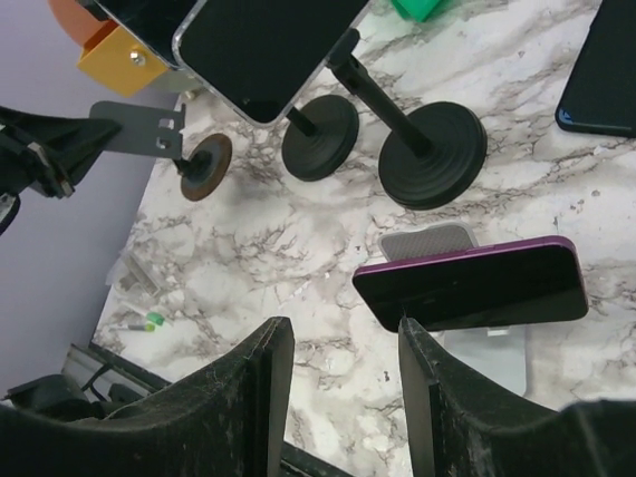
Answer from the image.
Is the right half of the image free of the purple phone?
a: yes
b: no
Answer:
b
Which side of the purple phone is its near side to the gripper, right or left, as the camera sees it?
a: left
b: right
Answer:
a
